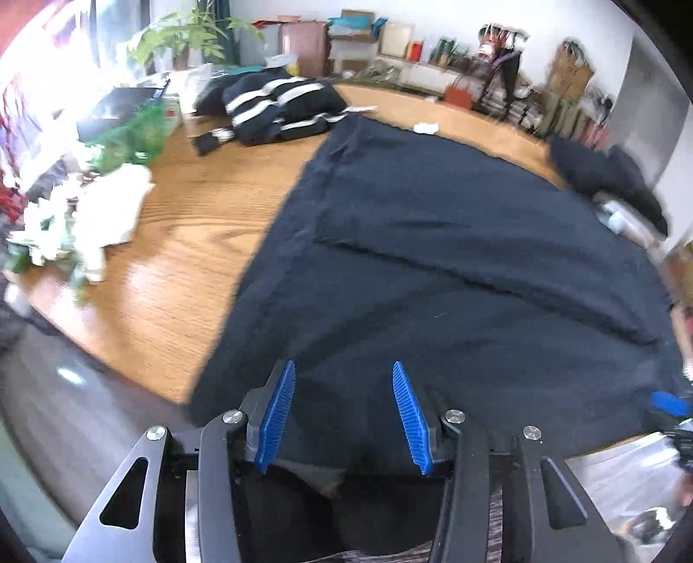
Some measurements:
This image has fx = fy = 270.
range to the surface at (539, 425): 11 centimetres
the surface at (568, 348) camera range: 14 centimetres
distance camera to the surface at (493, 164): 29 centimetres
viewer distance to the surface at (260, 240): 18 centimetres
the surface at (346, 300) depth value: 15 centimetres
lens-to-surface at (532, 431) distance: 6 centimetres
